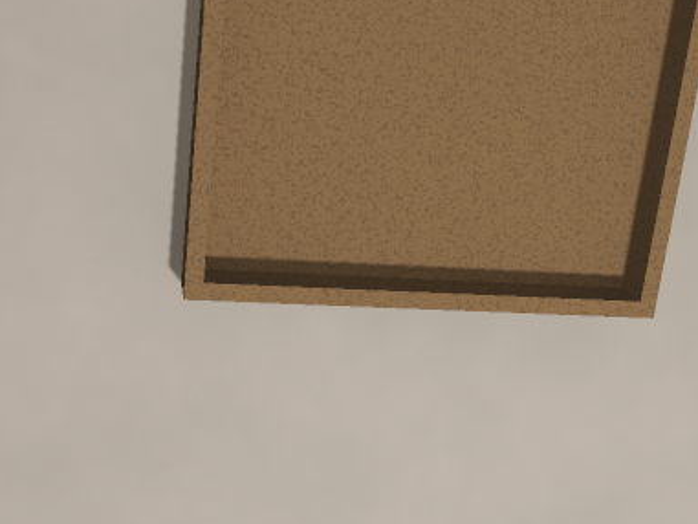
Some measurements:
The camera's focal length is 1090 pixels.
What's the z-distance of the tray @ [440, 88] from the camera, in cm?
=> The tray @ [440, 88] sits about 38.3 centimeters away.
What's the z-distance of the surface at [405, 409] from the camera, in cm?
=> The surface at [405, 409] sits about 42.2 centimeters away.
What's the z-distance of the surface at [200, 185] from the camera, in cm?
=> The surface at [200, 185] sits about 36.1 centimeters away.
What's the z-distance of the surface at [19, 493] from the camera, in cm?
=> The surface at [19, 493] sits about 40.2 centimeters away.
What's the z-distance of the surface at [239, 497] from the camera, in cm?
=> The surface at [239, 497] sits about 42.0 centimeters away.
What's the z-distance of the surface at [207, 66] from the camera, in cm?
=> The surface at [207, 66] sits about 35.0 centimeters away.
